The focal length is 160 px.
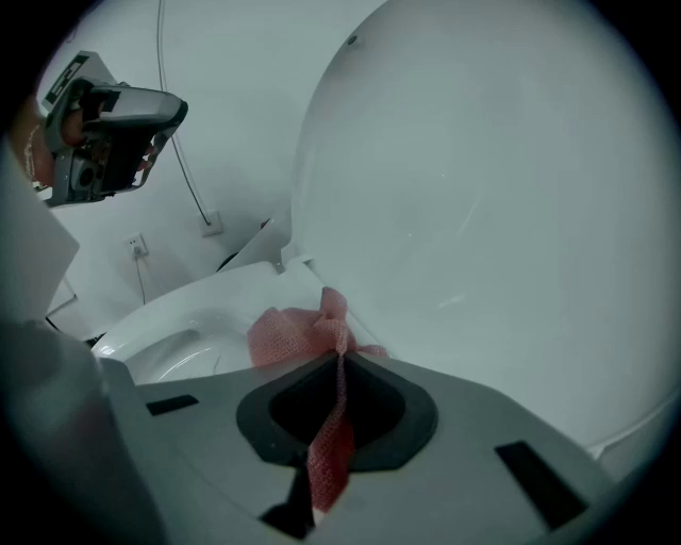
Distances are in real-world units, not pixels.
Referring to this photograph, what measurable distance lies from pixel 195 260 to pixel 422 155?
813mm

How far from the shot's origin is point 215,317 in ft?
0.50

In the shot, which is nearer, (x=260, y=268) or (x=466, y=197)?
(x=466, y=197)

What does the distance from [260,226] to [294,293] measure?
2.004 ft

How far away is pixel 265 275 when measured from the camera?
20.1cm

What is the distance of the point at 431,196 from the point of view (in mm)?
94

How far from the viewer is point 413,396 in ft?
0.17

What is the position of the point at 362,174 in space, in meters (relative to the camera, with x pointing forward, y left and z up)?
(0.130, -0.018, 0.087)

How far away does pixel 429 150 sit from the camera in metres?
0.09

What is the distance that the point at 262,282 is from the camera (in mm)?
190

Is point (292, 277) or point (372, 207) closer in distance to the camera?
point (372, 207)

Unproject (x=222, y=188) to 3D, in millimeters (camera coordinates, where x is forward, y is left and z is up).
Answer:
(503, 464, 324)

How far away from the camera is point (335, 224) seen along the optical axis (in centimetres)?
16.7

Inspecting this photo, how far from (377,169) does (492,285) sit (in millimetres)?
121

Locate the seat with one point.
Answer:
(181, 311)

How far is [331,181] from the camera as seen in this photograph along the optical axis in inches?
6.22

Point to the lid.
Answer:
(490,213)

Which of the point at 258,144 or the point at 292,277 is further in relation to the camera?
the point at 258,144

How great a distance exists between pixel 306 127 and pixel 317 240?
153 millimetres
